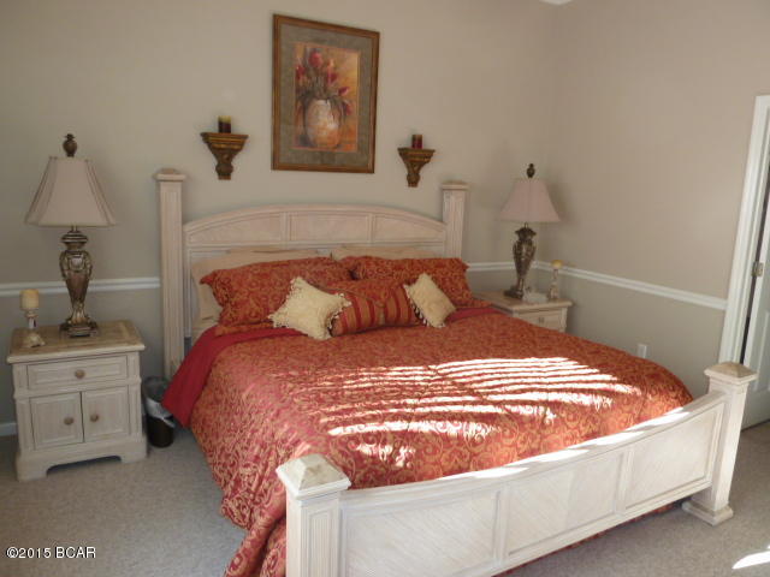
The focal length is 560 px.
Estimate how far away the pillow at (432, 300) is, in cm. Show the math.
Opposite edges: (413, 282), (444, 325)
Actual size ≈ 31.3 cm
Size in the image = √((444 - 413)² + (325 - 282)²) = 53 px
Depth = focal length · actual size / size in the image = 560 · 31.3 / 53 = 330.7 cm
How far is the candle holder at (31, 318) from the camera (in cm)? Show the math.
Opposite edges: (27, 288), (34, 347)
Actual size ≈ 30.2 cm
Size in the image = √((34 - 27)² + (347 - 288)²) = 59 px
Depth = focal length · actual size / size in the image = 560 · 30.2 / 59 = 286.6 cm
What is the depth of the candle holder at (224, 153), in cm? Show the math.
Opposite edges: (224, 133), (224, 180)
Actual size ≈ 28.4 cm
Size in the image = 180 - 133 = 47 px
Depth = focal length · actual size / size in the image = 560 · 28.4 / 47 = 338.4 cm
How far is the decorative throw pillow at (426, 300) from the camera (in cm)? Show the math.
Opposite edges: (414, 280), (445, 324)
Actual size ≈ 31.1 cm
Size in the image = √((445 - 414)² + (324 - 280)²) = 54 px
Depth = focal length · actual size / size in the image = 560 · 31.1 / 54 = 322.5 cm
